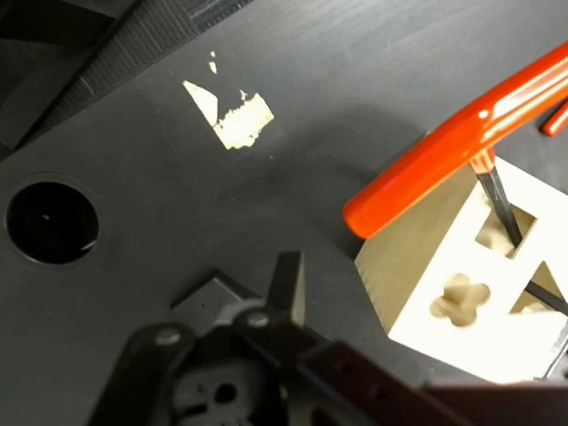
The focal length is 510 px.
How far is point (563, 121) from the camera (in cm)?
45.3
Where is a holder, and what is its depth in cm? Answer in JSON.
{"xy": [484, 356], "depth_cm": 36.4}
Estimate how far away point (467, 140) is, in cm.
20.3
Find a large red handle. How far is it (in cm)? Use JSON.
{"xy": [484, 132], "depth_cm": 20.2}
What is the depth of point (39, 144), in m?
0.41
